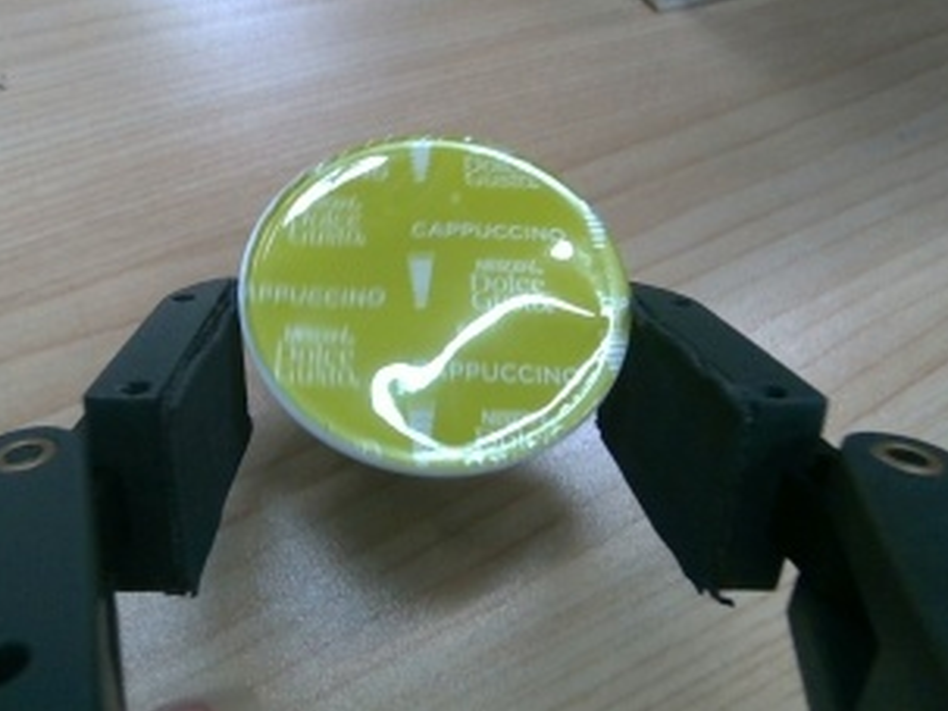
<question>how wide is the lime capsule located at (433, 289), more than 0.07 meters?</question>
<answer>nope</answer>
